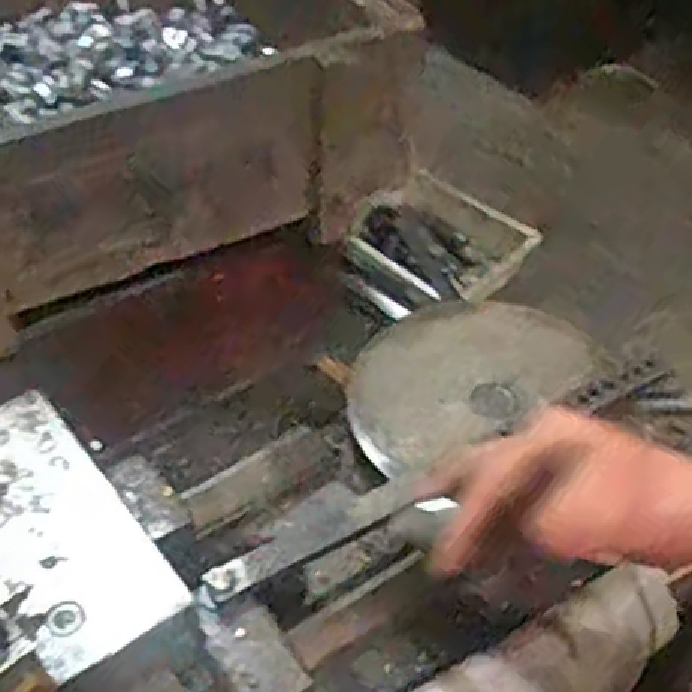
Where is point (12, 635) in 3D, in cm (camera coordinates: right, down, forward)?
(-14.5, 12.6, 41.3)

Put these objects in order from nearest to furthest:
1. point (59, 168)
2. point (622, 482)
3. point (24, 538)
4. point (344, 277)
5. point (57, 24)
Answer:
1. point (622, 482)
2. point (24, 538)
3. point (59, 168)
4. point (57, 24)
5. point (344, 277)

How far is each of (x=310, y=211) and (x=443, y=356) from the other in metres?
0.14

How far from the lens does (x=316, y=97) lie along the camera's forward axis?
65.6 centimetres

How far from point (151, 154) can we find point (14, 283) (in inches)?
4.55

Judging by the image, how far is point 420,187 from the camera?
3.150 feet

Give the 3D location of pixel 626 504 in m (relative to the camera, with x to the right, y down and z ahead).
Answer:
(0.114, 0.065, 0.390)

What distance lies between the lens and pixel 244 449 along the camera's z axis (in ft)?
2.63

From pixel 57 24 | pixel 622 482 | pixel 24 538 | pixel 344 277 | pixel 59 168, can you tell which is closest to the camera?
pixel 622 482

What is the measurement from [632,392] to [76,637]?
0.39 meters

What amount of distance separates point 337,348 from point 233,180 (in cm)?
24.3

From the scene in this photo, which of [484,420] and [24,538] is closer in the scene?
[24,538]

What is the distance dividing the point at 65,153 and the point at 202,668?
312 millimetres

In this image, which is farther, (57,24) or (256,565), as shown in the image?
(57,24)

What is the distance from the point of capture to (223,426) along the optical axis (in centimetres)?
81.5

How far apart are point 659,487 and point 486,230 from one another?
0.58 m

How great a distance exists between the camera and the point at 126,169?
0.62m

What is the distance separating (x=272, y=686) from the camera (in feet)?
1.63

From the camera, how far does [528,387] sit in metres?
0.65

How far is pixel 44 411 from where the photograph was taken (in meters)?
0.56

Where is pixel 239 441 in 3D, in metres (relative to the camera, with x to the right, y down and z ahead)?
(-0.088, 0.080, 0.806)

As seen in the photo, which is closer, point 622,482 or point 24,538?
point 622,482

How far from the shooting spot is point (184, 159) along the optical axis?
0.64m
